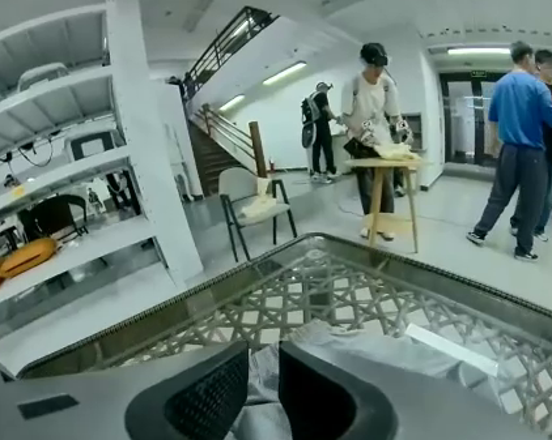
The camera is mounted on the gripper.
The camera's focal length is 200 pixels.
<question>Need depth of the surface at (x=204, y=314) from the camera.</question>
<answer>Estimated at 9.7 in.</answer>
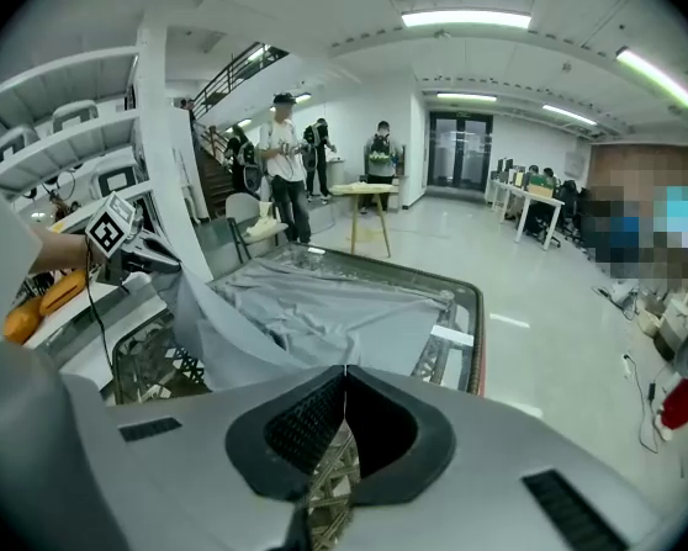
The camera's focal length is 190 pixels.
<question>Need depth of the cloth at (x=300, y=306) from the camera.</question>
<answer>Estimated at 13.8 in.</answer>
